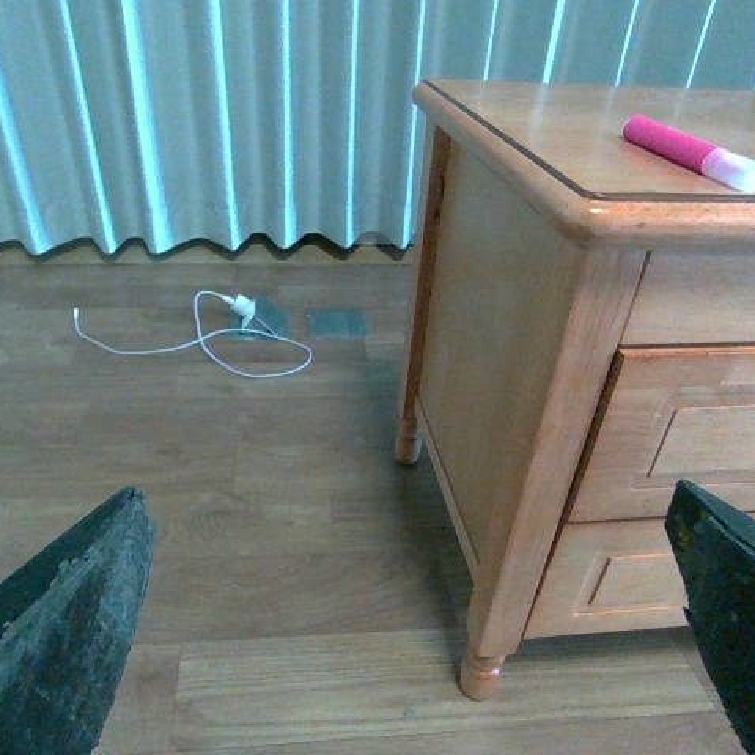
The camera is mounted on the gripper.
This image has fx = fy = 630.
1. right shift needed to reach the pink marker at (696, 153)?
Yes
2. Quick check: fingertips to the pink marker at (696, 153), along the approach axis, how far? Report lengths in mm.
Around 303 mm
